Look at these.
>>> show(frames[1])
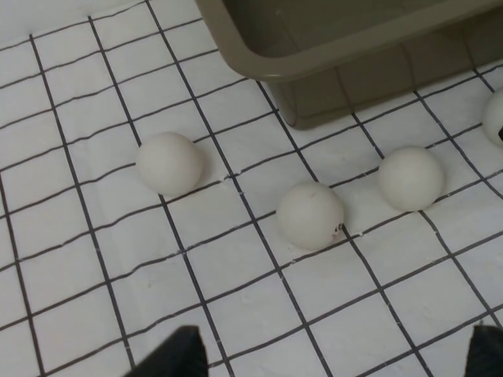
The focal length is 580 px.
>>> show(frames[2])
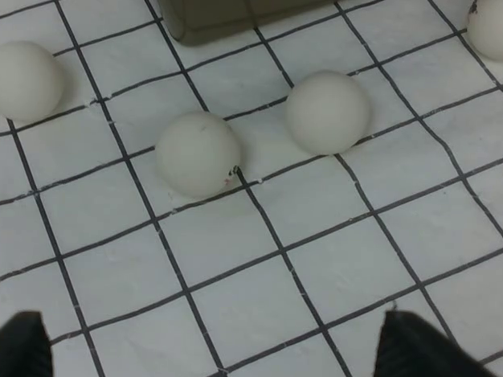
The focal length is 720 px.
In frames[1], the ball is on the right.
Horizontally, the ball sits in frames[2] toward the right.
